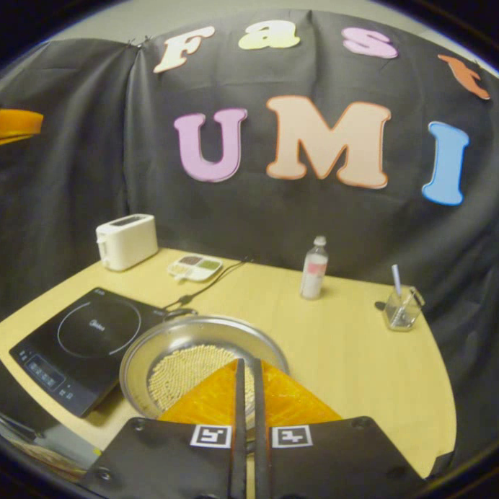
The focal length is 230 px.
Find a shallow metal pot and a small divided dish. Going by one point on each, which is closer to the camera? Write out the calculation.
Shallow metal pot: pixel (191, 346), depth ≈ 44.1 cm
Small divided dish: pixel (194, 268), depth ≈ 78.3 cm
Depths: 44.1 < 78.3
Answer: shallow metal pot
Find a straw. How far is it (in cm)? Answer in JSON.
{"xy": [396, 280], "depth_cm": 56.0}
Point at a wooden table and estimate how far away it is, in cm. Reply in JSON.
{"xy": [364, 375], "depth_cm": 39.1}
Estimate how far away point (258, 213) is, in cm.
80.5
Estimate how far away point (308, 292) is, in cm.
67.3
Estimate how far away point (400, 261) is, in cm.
72.0
